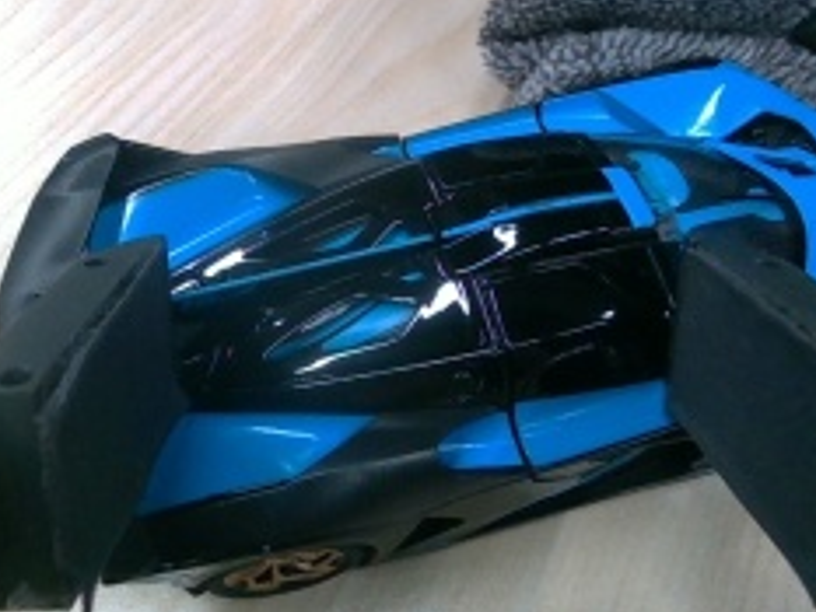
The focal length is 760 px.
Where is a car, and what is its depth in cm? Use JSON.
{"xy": [418, 285], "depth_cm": 9.9}
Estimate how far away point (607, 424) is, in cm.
9.1
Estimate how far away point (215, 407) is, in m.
0.09
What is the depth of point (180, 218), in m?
0.10
